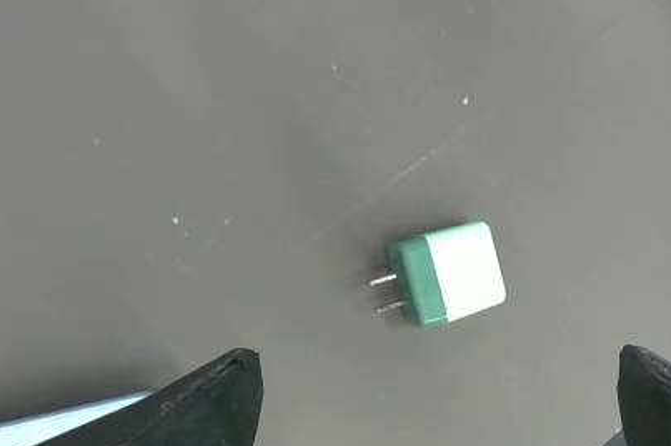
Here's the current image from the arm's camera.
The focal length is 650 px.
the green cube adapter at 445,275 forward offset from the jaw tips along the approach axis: 11.0 centimeters
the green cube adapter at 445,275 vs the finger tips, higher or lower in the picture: higher
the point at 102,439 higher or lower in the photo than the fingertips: lower
